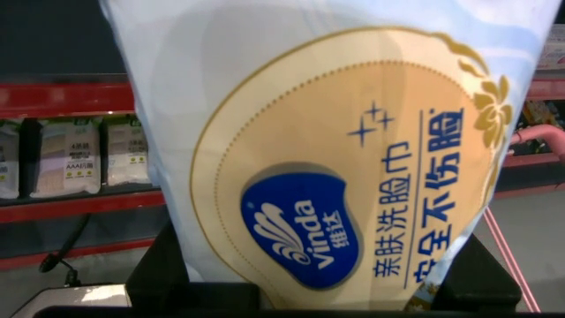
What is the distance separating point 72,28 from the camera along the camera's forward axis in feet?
1.12

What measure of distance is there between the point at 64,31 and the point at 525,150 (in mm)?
1283

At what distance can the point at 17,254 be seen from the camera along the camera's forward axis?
0.90 metres

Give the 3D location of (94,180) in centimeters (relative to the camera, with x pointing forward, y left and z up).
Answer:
(65.1, 43.0, -4.7)

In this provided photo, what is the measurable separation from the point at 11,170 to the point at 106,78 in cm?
49.7

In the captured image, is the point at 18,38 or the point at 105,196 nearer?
the point at 18,38

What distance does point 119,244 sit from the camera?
0.94 meters

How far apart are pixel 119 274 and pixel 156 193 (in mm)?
476

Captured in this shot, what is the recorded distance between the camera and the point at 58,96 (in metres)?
0.32

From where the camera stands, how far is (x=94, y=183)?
0.65 m

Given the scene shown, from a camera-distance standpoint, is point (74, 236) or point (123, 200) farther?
point (74, 236)

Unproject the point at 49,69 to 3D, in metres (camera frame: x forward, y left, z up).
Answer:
(0.315, 0.258, 0.102)

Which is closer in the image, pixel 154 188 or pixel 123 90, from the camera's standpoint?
pixel 123 90

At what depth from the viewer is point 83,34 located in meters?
0.34

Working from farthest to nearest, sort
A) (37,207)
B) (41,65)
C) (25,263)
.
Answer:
(25,263), (37,207), (41,65)

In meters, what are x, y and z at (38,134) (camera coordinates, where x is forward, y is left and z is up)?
(0.670, 0.576, 0.060)

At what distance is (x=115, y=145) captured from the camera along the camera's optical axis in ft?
2.27

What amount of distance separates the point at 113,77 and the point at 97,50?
4.3 centimetres

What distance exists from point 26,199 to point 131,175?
215 millimetres

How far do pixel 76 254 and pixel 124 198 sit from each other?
45.0cm

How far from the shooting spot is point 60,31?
33.6cm

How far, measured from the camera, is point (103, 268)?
94.8cm

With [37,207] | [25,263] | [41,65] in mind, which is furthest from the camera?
[25,263]
